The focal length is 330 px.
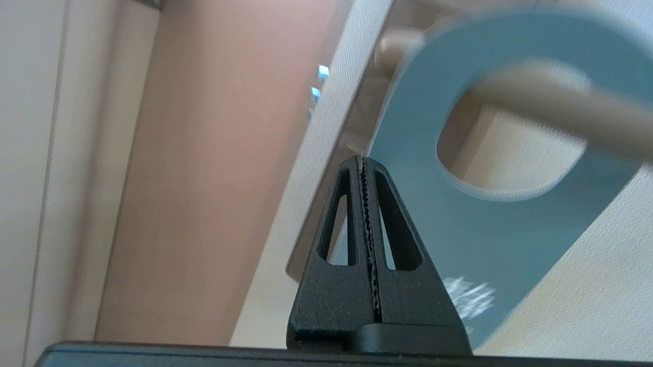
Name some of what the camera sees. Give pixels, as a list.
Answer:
- door handle [551, 107]

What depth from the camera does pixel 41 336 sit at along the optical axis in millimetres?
475

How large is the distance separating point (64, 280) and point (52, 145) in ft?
0.700

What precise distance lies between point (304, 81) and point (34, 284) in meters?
0.459

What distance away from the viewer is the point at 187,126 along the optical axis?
38.7 centimetres

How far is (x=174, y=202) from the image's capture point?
0.416m

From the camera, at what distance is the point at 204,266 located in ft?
1.273

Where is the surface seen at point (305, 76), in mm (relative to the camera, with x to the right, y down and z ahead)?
(-19, -91, 280)

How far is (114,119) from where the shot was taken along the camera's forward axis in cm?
41.2

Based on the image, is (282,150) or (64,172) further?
(64,172)

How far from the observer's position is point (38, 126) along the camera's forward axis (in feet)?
1.146

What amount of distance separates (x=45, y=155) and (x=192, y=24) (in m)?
0.225

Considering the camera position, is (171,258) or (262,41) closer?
(262,41)

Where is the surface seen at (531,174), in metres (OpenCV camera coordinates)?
(0.099, -0.005, 0.157)

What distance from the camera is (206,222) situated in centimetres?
37.8

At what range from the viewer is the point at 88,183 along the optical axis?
424 millimetres

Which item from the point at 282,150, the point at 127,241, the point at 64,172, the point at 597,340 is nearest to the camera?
the point at 597,340
